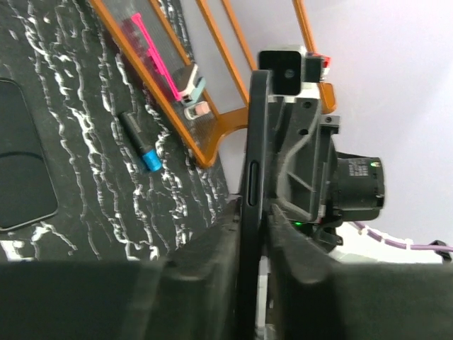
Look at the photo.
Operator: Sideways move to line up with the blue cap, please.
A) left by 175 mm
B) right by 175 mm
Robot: A
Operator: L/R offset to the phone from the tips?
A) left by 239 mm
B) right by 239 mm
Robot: A
